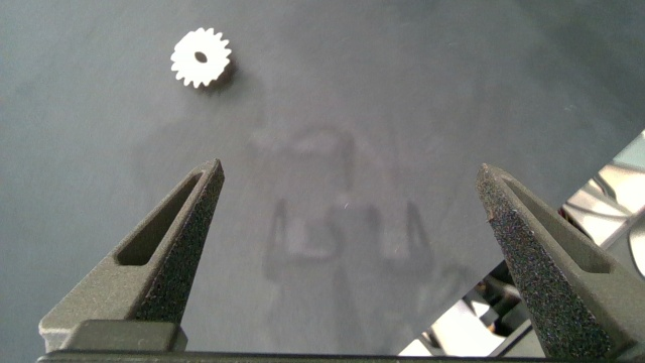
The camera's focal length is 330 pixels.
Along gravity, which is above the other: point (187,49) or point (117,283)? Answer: point (117,283)
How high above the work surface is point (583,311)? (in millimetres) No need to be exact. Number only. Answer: 194
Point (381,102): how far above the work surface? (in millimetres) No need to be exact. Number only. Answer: 0
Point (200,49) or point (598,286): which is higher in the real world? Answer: point (598,286)
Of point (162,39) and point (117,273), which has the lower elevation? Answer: point (162,39)
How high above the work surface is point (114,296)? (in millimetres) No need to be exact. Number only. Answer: 198
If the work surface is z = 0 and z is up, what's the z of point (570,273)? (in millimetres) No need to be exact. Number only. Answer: 189
